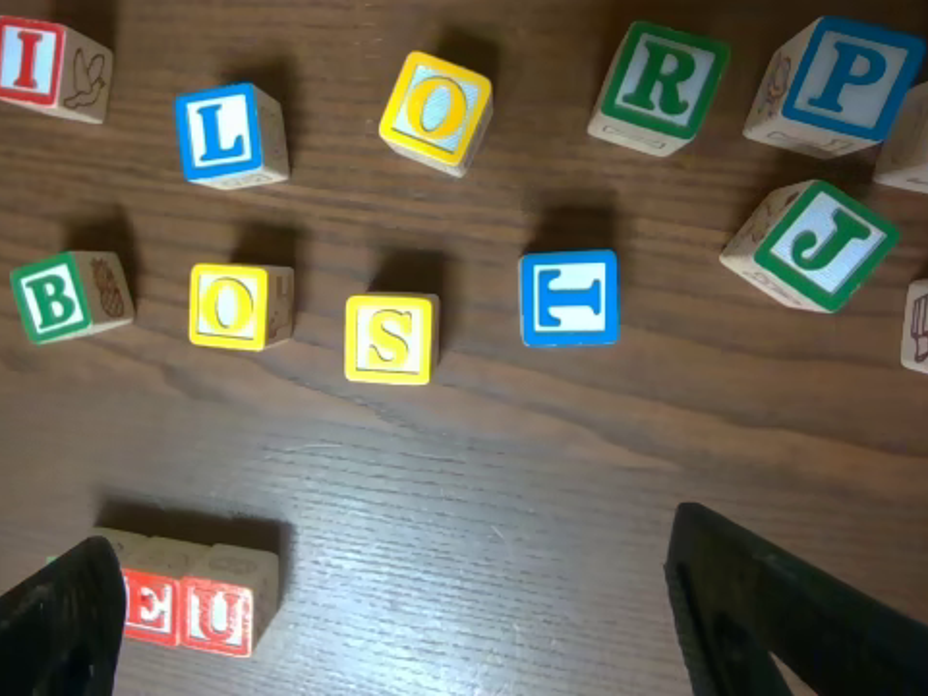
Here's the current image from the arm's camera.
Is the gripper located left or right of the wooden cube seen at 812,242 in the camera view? Left.
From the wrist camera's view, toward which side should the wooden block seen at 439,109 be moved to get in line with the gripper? Left.
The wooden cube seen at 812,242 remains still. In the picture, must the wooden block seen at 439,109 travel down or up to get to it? Down.
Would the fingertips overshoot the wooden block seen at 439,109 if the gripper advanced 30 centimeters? Yep.
